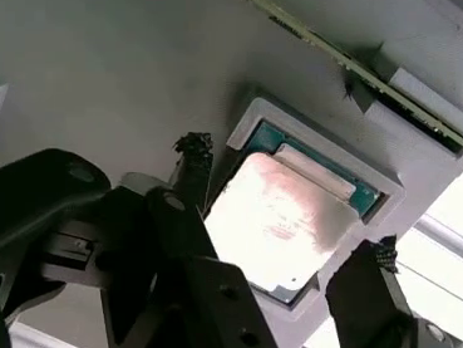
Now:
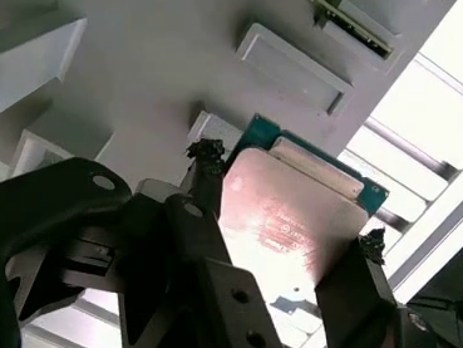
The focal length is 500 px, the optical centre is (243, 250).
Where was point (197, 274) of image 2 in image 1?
on the gripper
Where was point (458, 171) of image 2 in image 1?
out of view
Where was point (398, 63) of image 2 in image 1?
out of view
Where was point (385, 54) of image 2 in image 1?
[460, 150]
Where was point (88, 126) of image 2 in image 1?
hidden
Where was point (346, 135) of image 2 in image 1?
hidden
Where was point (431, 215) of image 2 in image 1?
out of view
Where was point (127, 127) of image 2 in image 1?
hidden
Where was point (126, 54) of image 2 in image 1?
[67, 135]
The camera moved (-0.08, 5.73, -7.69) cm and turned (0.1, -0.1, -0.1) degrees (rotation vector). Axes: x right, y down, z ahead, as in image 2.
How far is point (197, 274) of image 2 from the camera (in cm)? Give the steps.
In image 1: it moves with the camera, so can't triangulate
Estimated depth ≈ 8.9 cm
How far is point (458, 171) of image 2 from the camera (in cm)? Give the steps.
In image 1: out of view, so can't triangulate
Estimated depth ≈ 27.9 cm
